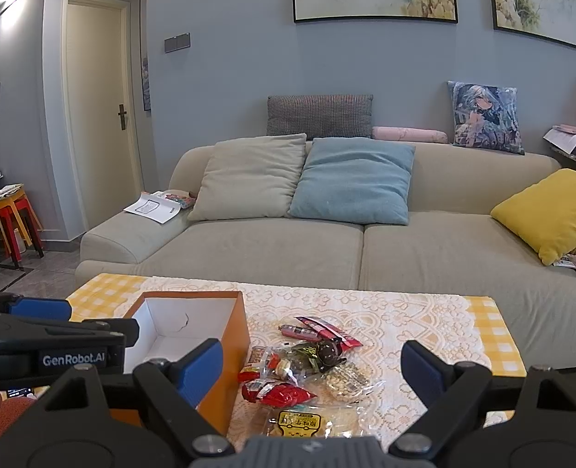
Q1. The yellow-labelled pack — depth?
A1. 41 cm.

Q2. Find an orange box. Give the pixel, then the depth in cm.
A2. <233, 348>, 55 cm

